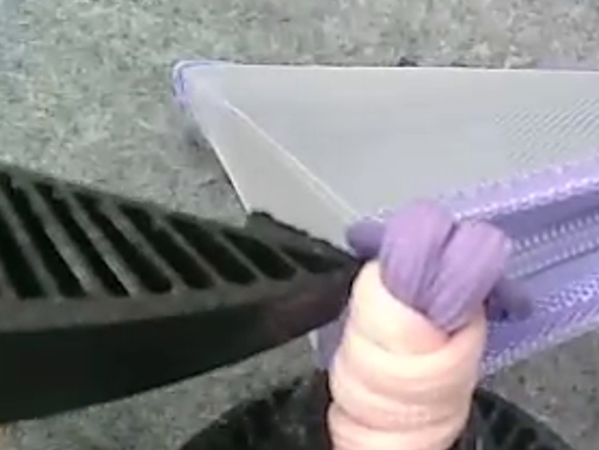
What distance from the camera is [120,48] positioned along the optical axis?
0.367 metres

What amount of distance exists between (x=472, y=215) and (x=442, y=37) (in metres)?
0.247

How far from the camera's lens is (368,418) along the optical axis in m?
0.114

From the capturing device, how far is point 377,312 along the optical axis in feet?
0.369

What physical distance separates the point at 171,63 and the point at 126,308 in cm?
27.5

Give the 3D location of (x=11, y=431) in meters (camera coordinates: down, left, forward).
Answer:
(0.067, 0.092, 0.336)

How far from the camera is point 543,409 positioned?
32.9 centimetres

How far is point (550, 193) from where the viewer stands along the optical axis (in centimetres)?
13.3

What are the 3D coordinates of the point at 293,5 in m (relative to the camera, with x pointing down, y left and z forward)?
(-0.082, 0.002, 0.370)

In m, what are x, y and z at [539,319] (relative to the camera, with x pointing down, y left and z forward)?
(0.014, -0.034, 0.137)

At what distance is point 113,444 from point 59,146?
105 millimetres

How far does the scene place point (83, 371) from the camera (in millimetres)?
98

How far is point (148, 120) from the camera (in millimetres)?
360

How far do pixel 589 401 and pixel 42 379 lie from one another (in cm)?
26.9

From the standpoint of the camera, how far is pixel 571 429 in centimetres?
32.8

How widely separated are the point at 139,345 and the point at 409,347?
3.0 cm

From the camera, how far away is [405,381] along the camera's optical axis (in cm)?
11.1
